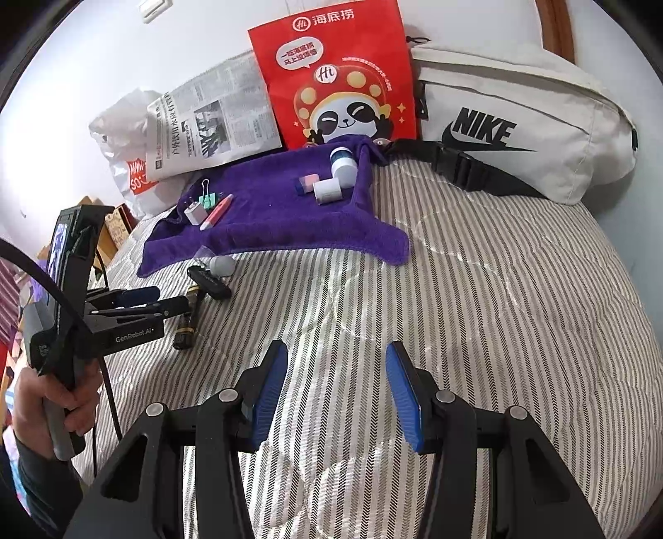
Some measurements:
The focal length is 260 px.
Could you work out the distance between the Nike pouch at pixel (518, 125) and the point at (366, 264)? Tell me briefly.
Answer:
Just about 0.26 metres.
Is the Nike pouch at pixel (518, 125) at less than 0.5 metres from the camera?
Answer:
yep
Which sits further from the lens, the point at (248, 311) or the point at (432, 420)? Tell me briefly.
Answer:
The more distant is the point at (248, 311).
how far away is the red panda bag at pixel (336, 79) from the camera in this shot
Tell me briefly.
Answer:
Roughly 0.29 metres from the viewpoint.
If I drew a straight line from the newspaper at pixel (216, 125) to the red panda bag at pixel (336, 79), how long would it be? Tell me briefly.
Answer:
I'd say 0.23 metres.
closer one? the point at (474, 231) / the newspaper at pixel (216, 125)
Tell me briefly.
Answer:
The point at (474, 231) sits closer.
